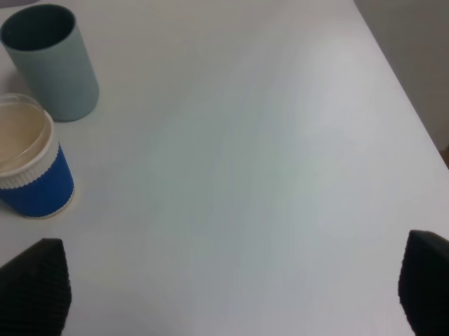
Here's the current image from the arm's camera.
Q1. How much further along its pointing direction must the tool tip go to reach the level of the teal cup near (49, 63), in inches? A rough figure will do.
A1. 12 in ahead.

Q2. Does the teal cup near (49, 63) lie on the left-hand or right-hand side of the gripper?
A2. Left.

